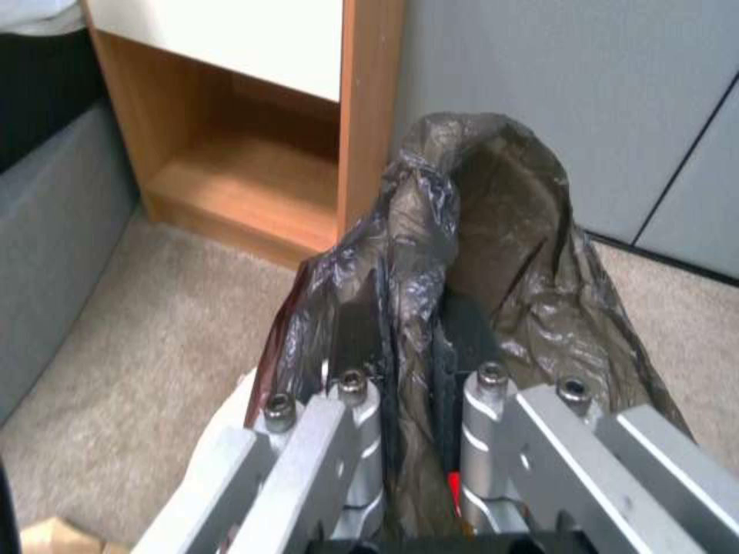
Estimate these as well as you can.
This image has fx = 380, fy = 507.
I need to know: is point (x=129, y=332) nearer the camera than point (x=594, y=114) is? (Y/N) Y
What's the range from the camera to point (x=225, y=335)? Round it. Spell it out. twenty-five inches
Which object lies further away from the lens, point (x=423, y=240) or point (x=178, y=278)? point (x=178, y=278)
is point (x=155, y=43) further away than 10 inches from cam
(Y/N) Y
